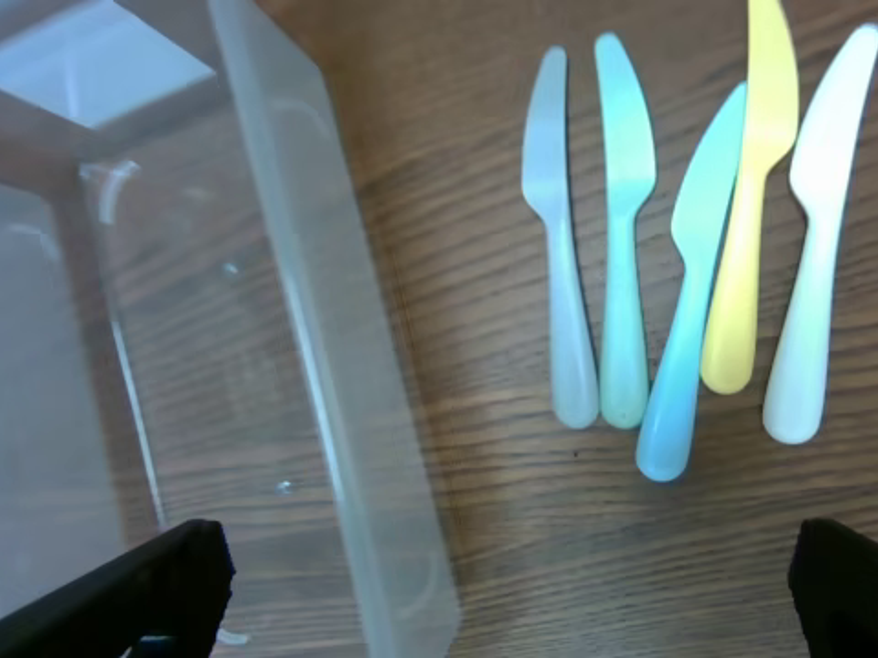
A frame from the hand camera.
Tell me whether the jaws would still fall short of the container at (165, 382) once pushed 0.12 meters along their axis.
Yes
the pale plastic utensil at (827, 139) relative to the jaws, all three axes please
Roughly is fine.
0.13 meters right, 0.04 meters up and 0.19 meters forward
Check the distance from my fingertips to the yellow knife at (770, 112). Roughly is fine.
0.23 meters
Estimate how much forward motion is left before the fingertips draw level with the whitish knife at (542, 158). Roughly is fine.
0.21 meters
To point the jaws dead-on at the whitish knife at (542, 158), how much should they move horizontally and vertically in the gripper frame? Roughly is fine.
0.02 meters right and 0.03 meters up
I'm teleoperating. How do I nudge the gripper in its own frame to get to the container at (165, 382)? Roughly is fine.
0.19 meters left, 0.09 meters down and 0.21 meters forward
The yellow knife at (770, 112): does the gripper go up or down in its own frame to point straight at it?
Up
